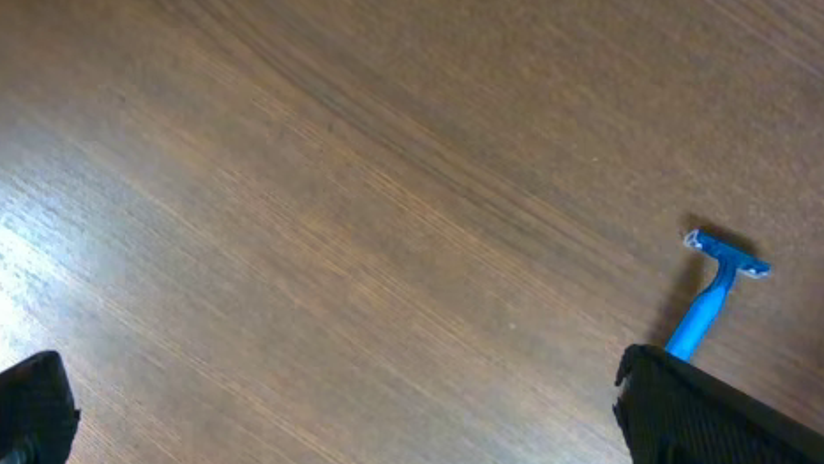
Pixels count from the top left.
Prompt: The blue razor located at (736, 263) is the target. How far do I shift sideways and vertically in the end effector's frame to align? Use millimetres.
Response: Shift 208 millimetres right and 105 millimetres down.

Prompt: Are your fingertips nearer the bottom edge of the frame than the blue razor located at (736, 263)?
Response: Yes.

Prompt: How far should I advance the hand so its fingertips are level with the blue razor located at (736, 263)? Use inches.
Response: That'd be 7 inches.

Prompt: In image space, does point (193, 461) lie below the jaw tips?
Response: Yes.

